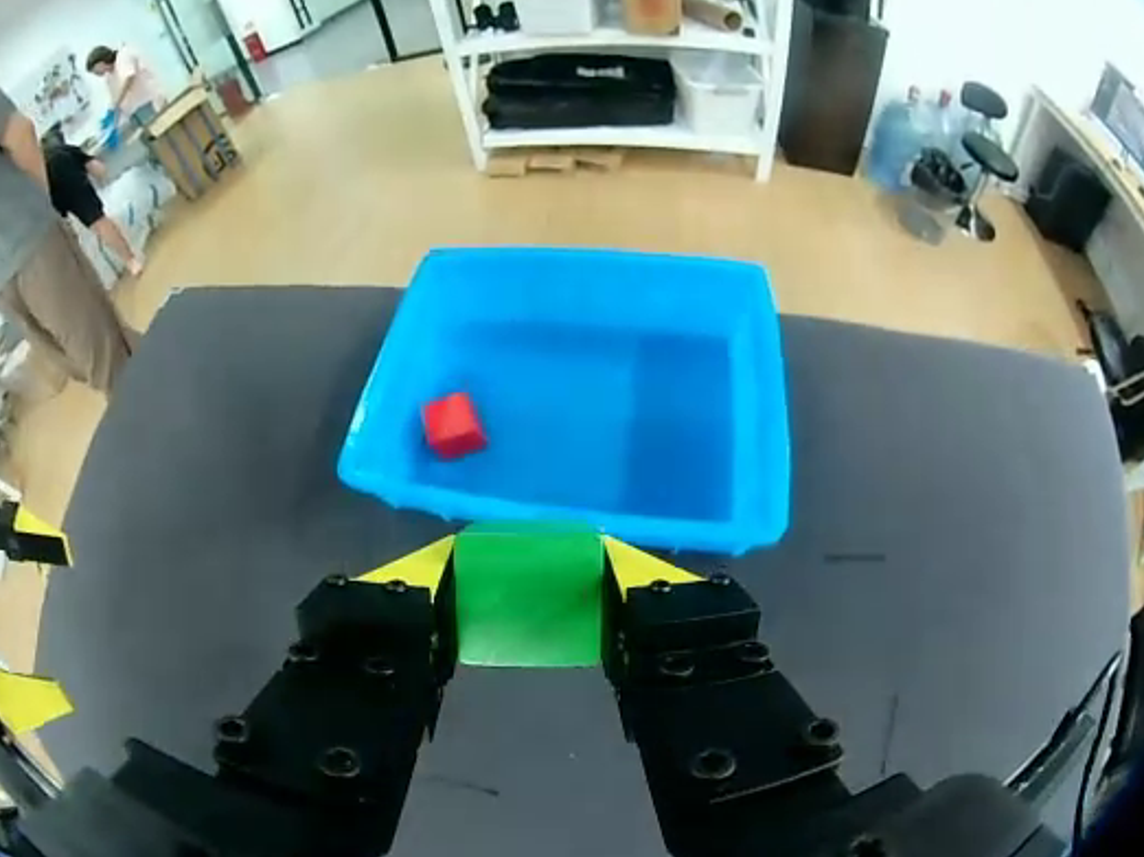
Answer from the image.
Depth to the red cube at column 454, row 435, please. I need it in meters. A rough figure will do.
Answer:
0.27 meters.
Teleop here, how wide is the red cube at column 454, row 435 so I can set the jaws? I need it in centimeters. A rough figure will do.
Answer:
3 centimeters.
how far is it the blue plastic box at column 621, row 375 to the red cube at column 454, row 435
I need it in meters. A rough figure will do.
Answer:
0.12 meters.
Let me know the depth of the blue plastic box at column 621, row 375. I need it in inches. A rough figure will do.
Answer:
12 inches.
